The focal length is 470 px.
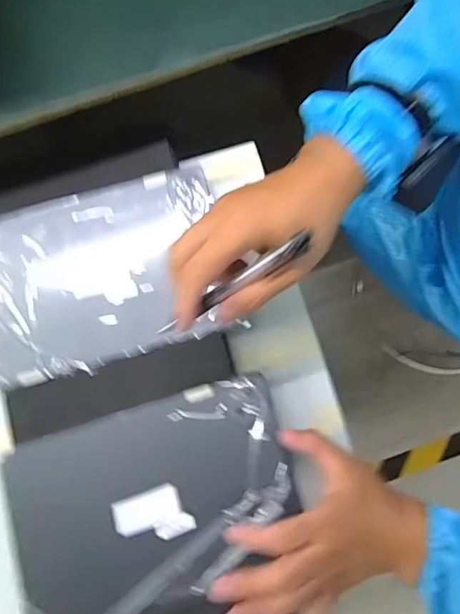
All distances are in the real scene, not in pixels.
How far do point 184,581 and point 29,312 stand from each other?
0.277 meters

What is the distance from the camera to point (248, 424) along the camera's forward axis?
454 millimetres

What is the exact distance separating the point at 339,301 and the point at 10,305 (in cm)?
77.7

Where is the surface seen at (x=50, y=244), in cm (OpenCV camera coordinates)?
(-18.1, -6.8, 48.8)

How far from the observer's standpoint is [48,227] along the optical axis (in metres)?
0.489

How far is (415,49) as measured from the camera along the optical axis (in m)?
0.312

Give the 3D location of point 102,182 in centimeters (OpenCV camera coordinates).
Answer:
(-13.3, -13.4, 49.1)

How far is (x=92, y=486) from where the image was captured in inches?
18.51

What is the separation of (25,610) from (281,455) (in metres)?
0.248

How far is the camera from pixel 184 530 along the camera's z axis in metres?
0.456

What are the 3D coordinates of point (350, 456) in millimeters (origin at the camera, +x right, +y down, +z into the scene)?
(108, 127, 442)

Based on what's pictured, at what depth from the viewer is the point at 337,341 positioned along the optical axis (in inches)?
43.18

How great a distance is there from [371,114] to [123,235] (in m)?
0.277

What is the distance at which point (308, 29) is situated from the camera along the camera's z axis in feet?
1.322

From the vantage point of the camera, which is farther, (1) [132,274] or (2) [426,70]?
(1) [132,274]

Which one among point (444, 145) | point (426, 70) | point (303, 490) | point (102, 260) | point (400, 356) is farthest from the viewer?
point (400, 356)

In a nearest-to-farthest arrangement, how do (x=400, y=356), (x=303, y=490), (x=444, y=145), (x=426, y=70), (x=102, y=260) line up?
(x=426, y=70) → (x=444, y=145) → (x=303, y=490) → (x=102, y=260) → (x=400, y=356)

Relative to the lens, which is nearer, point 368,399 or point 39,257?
point 39,257

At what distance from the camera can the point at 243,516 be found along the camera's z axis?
0.452 metres

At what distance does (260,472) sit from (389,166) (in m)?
0.288

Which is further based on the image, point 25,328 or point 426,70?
point 25,328

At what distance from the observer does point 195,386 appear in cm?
46.6

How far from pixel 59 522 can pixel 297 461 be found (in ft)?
0.714
